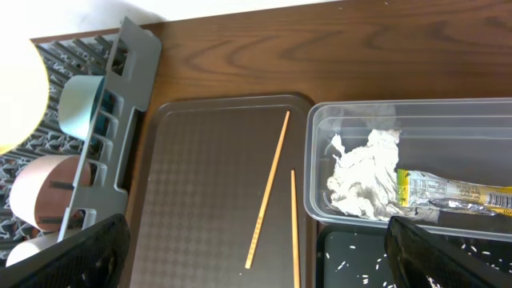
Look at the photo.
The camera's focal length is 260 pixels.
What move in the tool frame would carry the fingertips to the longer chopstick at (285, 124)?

1.9 in right, 2.8 in down, 12.3 in forward.

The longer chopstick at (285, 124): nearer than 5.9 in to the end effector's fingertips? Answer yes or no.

No.

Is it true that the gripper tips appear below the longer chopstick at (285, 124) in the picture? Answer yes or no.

Yes.

